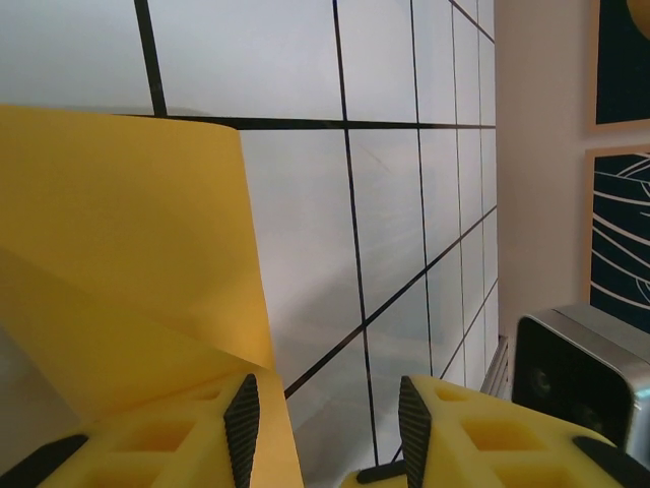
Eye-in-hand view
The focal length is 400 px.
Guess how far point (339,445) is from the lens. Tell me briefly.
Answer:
Around 191 mm.
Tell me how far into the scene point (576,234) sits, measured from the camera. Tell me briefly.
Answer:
Approximately 557 mm.
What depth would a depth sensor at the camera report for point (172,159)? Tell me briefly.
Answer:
The camera is 105 mm from point (172,159).
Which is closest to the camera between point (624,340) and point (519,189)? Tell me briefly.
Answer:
It's point (624,340).
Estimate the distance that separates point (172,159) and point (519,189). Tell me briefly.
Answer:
approx 572 mm
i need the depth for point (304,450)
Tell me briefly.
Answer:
Close to 165 mm.
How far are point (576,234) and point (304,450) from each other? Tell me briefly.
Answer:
They're about 543 mm apart.
